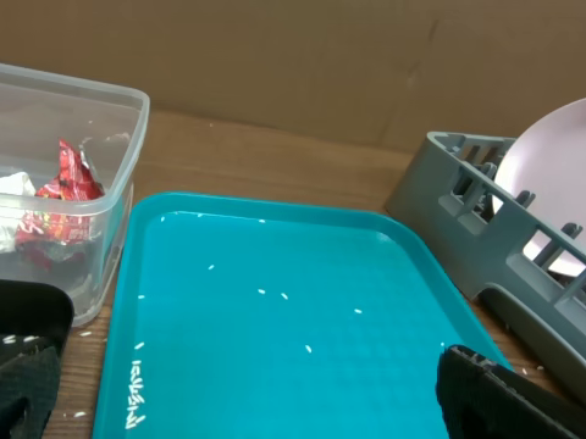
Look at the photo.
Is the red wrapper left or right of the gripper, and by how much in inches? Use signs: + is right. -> -4.5
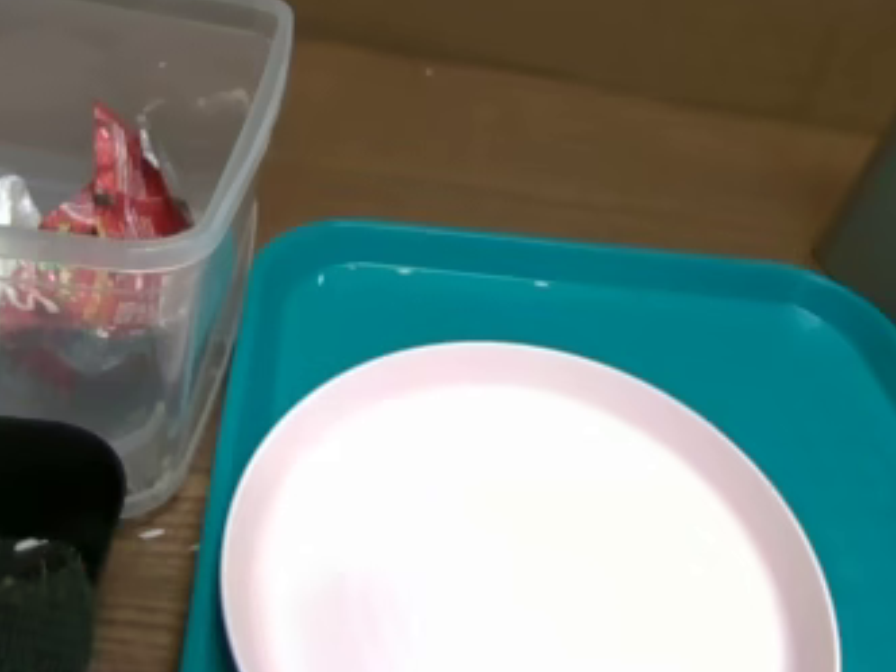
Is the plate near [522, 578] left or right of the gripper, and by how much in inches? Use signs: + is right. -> 0.1
